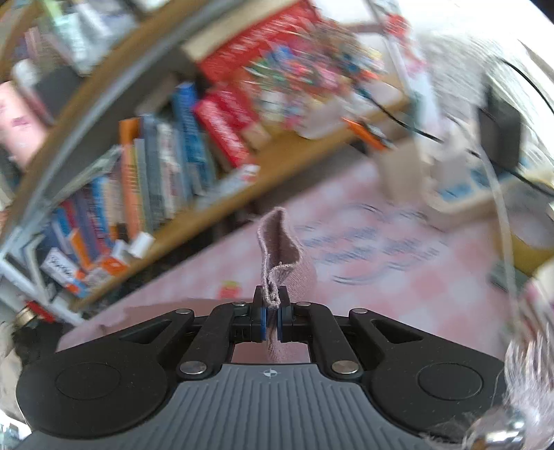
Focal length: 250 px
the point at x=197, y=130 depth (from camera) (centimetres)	38.4
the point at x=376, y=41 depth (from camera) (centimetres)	27.3
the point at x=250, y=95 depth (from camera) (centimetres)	40.6
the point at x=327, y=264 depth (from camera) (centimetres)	27.3
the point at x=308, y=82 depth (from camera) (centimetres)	31.1
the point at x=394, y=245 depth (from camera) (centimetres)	23.8
